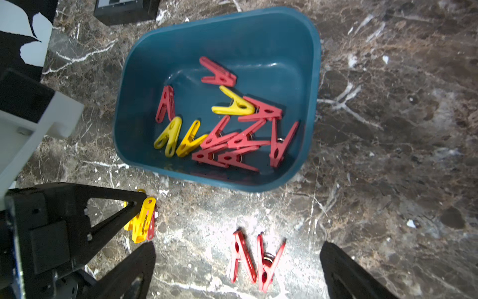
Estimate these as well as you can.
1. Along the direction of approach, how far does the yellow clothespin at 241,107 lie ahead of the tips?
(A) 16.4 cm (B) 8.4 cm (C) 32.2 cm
A
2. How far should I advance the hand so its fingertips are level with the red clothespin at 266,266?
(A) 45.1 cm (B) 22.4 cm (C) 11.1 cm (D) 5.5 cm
D
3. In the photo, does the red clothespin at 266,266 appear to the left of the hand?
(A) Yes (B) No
B
